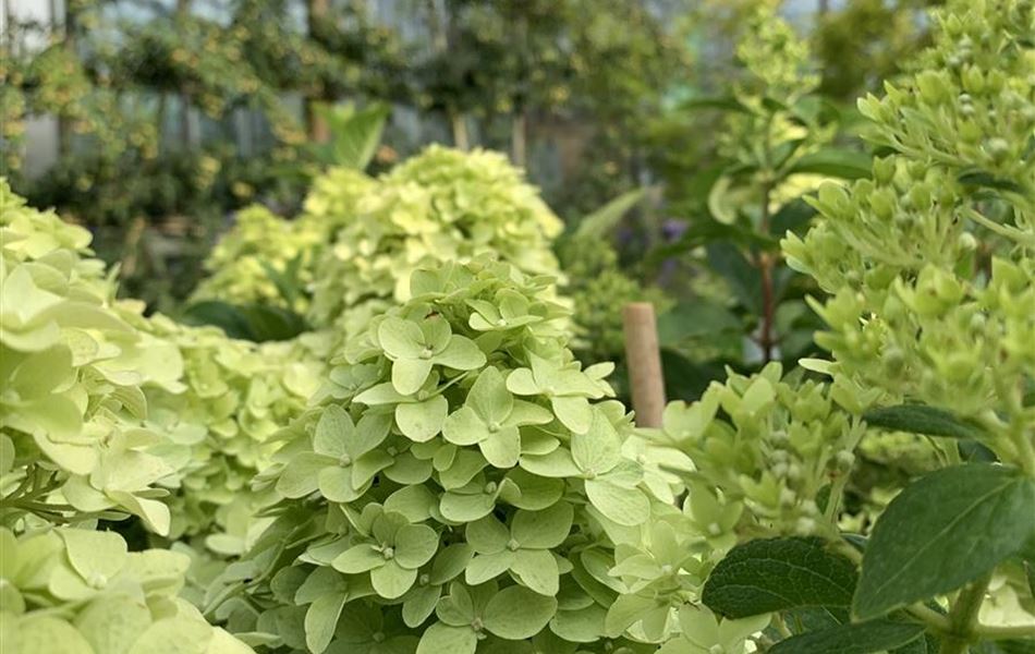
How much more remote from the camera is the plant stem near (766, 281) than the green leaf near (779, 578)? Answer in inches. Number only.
17.8
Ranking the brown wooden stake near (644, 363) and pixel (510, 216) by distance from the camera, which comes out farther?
pixel (510, 216)
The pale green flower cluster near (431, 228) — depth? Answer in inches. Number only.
33.6
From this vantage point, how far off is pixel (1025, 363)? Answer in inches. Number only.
18.0
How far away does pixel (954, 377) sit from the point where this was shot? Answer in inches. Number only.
18.0
